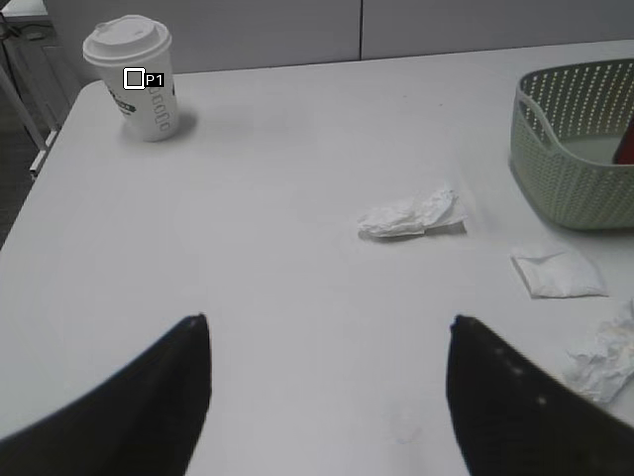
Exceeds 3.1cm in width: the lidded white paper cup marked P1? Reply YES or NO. YES.
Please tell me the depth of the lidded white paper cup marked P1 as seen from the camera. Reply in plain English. The lidded white paper cup marked P1 sits 51cm from the camera.
